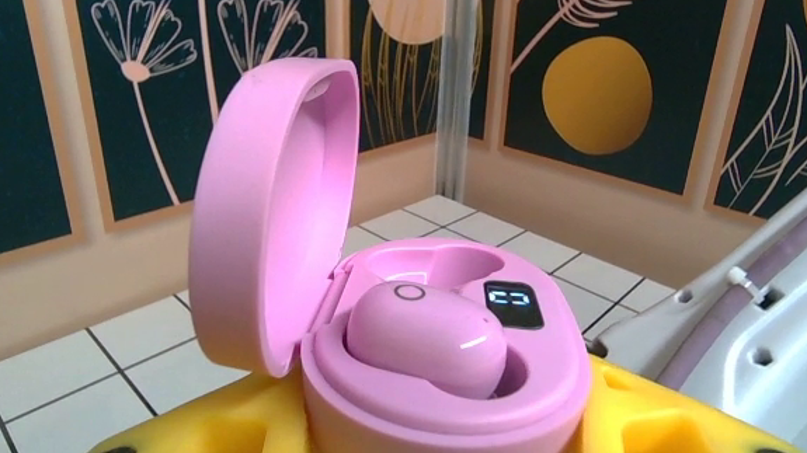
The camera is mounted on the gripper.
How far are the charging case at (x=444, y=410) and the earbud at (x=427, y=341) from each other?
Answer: roughly 0.009 m
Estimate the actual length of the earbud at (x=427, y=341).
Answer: roughly 0.021 m
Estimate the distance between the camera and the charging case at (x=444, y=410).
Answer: roughly 0.063 m
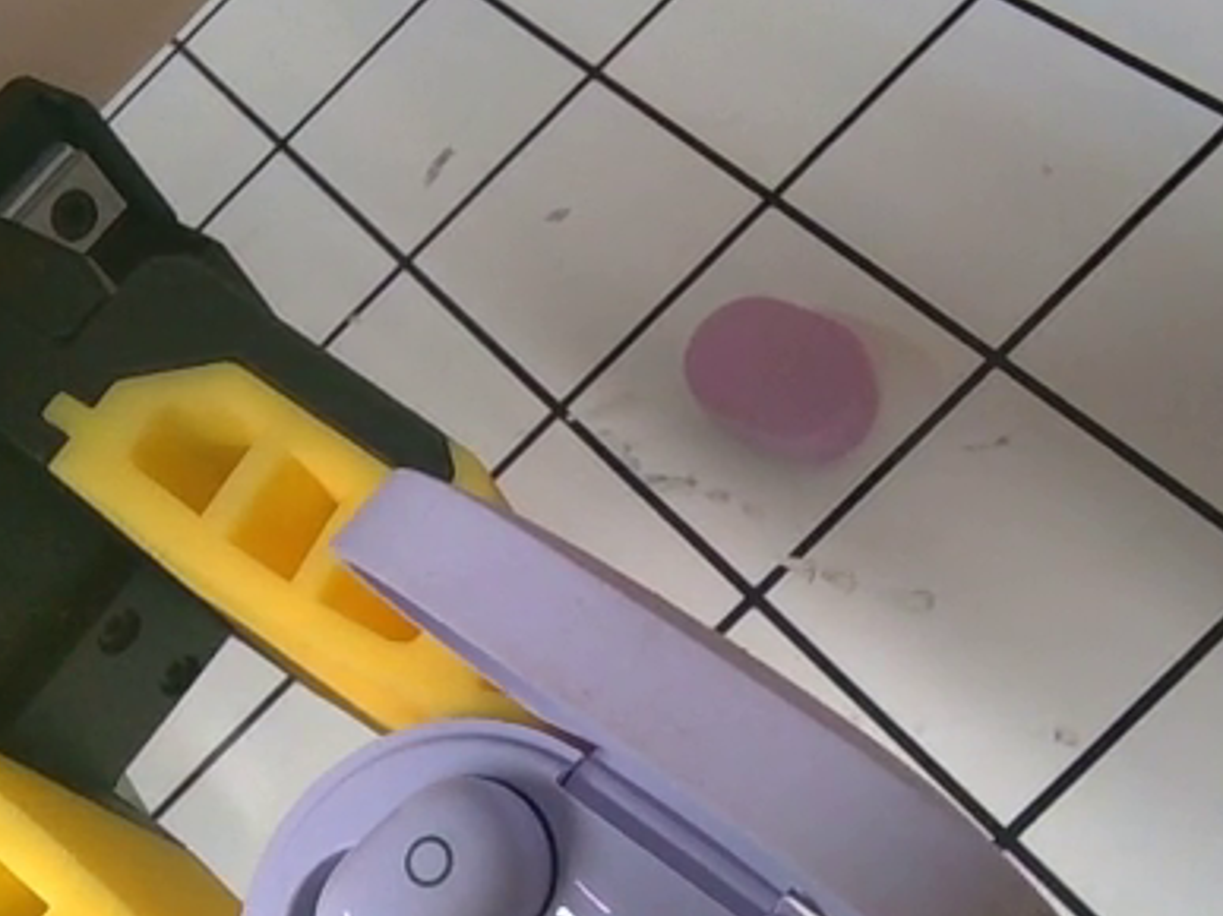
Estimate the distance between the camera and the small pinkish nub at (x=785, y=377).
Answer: roughly 0.365 m
